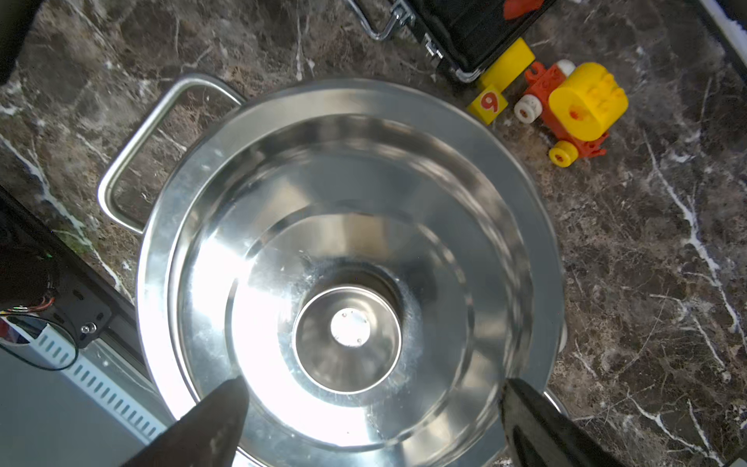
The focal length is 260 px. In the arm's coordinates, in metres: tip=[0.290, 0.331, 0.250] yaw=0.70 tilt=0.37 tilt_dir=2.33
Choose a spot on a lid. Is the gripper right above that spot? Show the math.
Lid: pixel (348, 271)
Spot straight below the gripper: (373, 334)
Error right in the picture ≈ -0.014 m
Error up in the picture ≈ 0.030 m
Picture right, in the arm's axes = (cos(yaw), sin(yaw)) = (cos(0.70), sin(0.70)) = (0.765, 0.644)
Picture up, in the arm's axes = (-sin(yaw), cos(yaw)) = (-0.644, 0.765)
Move = error right × picture right + error up × picture up = -0.014 × (0.765, 0.644) + 0.030 × (-0.644, 0.765) = (-0.030, 0.014) m
New position = tip + move = (0.290, 0.331) + (-0.030, 0.014) = (0.260, 0.345) m
Length of the move = √((-0.030)² + 0.014²) = 0.033 m
Lined up (within 0.02 m)? 0.033 ≥ 0.02, so no
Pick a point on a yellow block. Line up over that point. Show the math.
Yellow block: pixel (587, 101)
Spot straight below the gripper: (373, 334)
Error right in the picture ≈ 0.196 m
Error up in the picture ≈ 0.159 m
Picture right, in the arm's axes = (cos(yaw), sin(yaw)) = (cos(0.70), sin(0.70)) = (0.765, 0.644)
Picture up, in the arm's axes = (-sin(yaw), cos(yaw)) = (-0.644, 0.765)
Move = error right × picture right + error up × picture up = 0.196 × (0.765, 0.644) + 0.159 × (-0.644, 0.765) = (0.048, 0.248) m
New position = tip + move = (0.290, 0.331) + (0.048, 0.248) = (0.338, 0.579) m
Length of the move = √(0.048² + 0.248²) = 0.253 m
Lined up to begin with (within 0.02 m)? 0.253 ≥ 0.02, so no
